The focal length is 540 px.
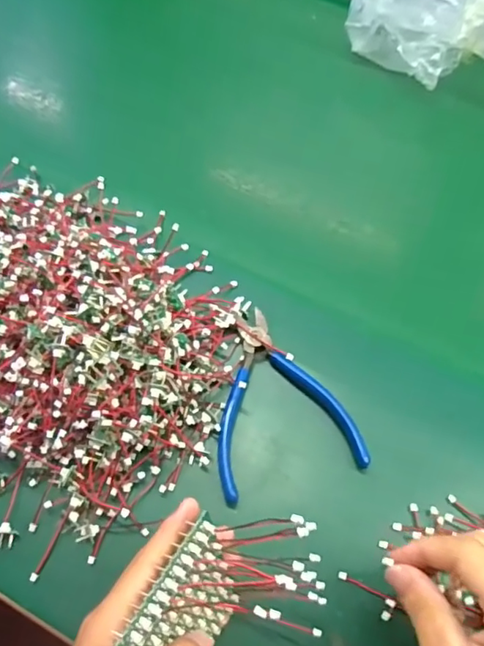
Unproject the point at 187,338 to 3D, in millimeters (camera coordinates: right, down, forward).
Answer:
(-40, 15, 396)

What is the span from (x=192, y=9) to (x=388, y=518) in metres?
0.893

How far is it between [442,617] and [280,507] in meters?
0.133

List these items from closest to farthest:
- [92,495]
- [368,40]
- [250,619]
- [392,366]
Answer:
[250,619]
[92,495]
[392,366]
[368,40]

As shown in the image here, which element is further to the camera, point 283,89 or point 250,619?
point 283,89

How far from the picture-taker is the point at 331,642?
1.025ft

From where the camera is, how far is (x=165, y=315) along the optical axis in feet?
1.290

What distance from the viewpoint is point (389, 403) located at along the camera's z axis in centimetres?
43.3

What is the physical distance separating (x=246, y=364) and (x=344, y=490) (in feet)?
0.380

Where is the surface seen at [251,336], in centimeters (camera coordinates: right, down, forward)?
(0.6, 1.5, 41.4)

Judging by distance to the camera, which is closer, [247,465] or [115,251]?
[247,465]

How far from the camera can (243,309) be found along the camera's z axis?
0.433 meters

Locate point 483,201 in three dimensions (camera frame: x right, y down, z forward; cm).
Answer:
(38.0, -17.9, 93.8)

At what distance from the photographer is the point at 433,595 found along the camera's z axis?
25.6cm

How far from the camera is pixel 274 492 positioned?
364 millimetres

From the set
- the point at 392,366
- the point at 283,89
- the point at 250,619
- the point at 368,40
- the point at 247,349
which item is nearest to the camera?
the point at 250,619

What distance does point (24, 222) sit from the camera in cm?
44.0

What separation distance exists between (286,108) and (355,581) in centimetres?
85.2

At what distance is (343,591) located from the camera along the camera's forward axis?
328 millimetres

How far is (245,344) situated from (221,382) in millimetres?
34

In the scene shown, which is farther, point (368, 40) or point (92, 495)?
point (368, 40)

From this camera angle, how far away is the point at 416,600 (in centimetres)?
25.8

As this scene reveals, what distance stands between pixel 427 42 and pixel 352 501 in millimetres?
464
